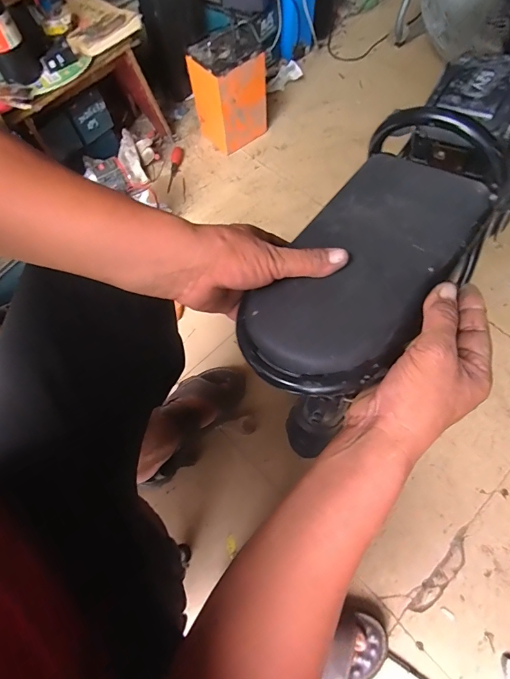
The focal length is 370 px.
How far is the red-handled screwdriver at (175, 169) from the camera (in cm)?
109.7
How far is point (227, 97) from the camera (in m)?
0.98
